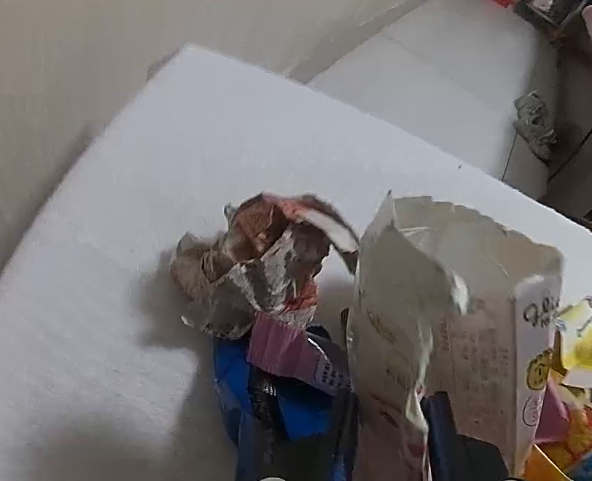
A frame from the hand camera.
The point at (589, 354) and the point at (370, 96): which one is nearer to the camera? The point at (589, 354) is closer.
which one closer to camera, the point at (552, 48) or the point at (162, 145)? The point at (162, 145), by the look of it.
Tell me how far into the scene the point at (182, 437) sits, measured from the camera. Depth: 19.0 cm.
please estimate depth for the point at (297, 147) I'd say 31.5 cm.
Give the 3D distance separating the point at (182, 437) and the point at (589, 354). Straight line: 24.9 cm.
